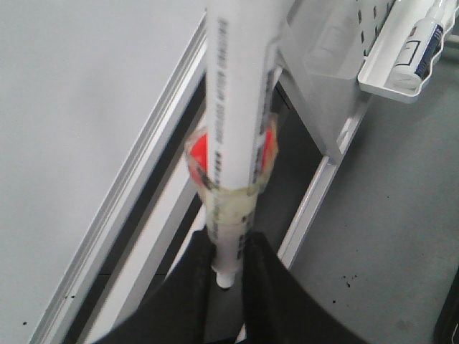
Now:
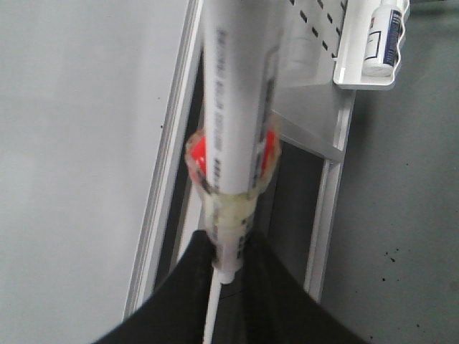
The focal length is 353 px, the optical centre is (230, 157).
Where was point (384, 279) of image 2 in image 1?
[334, 301]
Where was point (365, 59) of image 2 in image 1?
[396, 64]
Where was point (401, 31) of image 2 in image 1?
[438, 48]
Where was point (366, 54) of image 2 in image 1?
[398, 60]
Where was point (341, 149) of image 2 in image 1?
[341, 151]
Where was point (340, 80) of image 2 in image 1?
[363, 79]
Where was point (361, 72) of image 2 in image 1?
[387, 76]
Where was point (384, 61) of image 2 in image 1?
[416, 72]
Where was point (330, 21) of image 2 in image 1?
[374, 16]
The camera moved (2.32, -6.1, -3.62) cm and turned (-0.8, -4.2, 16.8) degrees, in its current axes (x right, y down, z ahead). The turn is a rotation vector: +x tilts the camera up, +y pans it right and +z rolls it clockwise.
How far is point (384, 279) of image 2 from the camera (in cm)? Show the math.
Same point in image 1: (334, 301)
Lens distortion: small
Corrected for the turn = (334, 301) rotated by (0.8, 4.2, -16.8) degrees = (400, 259)
Parallax in y = 259 - 279 = -20 px
Pixels from centre = 259 - 157 = 102 px
Depth = (focal length * move down - pixels from centre * move ahead) / parallax = (353 * (-6.1) - 102 * (-3.62)) / (-20) = (-2153.3 - (-369.24)) / (-20) = -1784.06 / (-20) = 89.2 cm
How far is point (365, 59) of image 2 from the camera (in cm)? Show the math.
Same point in image 1: (396, 64)
Lens distortion: small
Corrected for the turn = (396, 64) rotated by (0.8, 4.2, -16.8) degrees = (393, 6)
Parallax in y = 6 - 59 = -53 px
Pixels from centre = 6 - 157 = -151 px
Depth = (focal length * move down - pixels from centre * move ahead) / parallax = (353 * (-6.1) - (-151) * (-3.62)) / (-53) = (-2153.3 - 546.62) / (-53) = -2699.92 / (-53) = 50.9 cm
